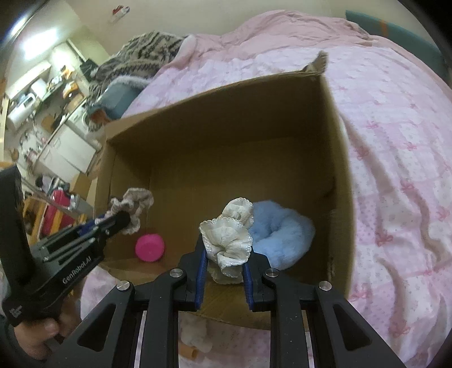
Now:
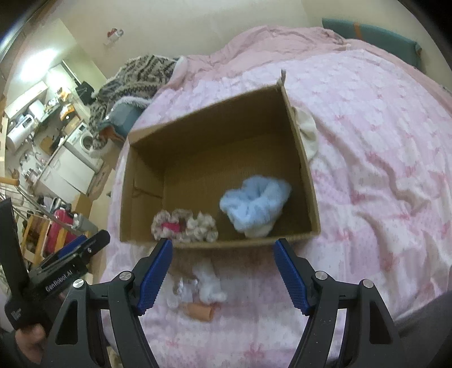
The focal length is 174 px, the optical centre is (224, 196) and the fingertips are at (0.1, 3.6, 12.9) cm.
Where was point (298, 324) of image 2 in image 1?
out of view
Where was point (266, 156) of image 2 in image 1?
[283, 169]
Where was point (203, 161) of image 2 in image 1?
[198, 164]
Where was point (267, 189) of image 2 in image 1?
[284, 228]
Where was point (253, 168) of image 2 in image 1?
[265, 184]
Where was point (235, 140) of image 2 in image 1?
[242, 141]
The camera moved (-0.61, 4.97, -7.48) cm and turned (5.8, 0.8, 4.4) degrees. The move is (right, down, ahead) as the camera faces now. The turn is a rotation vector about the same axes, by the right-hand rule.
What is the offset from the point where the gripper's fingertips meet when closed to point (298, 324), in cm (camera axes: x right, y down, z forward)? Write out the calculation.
Match in image 1: out of view, so can't triangulate
Depth by eye ≈ 14.6 cm
Right of the camera ≈ 8.4 cm
Down from the camera ≈ 14.6 cm
Offset = (right, down, depth) − fingertips = (8.4, 14.6, 14.6) − (0.1, 3.6, 12.9) = (8.3, 11.0, 1.7) cm
Between the fingers? no
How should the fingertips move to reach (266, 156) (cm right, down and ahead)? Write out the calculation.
Match in image 1: (283, 169)
Lens distortion: small
Without the rotation = (283, 169) rotated by (-5.8, -0.8, -4.4) degrees = (278, 183)
Parallax in y = 183 − 156 = 27 px
Pixels from centre = 183 − 196 = -13 px
Depth = (focal length × move down − pixels from centre × move ahead) ÷ parallax = (174 × 4.97 − (-13) × (-7.48)) ÷ 27 = (864.78 − 97.24) ÷ 27 = 767.54 ÷ 27 = 28.4 cm
Right of the camera ≈ 7.0 cm
Down from the camera ≈ -6.7 cm
Offset = (right, down, depth) − fingertips = (7.0, -6.7, 28.4) − (0.1, 3.6, 12.9) = (6.9, -10.3, 15.5) cm
Between the fingers? no
